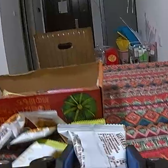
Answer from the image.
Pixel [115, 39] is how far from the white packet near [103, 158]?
Around 3.12 m, point to point.
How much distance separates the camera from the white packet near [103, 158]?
Depth: 0.12 m.
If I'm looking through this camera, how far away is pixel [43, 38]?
1.31 m.
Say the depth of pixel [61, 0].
Pixel [61, 0] sits about 4.69 m away.
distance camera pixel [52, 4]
Estimated at 4.73 m.
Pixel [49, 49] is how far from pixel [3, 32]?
I get 1.85 m.
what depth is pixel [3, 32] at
2.77 m.
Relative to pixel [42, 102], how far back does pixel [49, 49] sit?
Pixel [49, 49] is 0.98 m farther back.
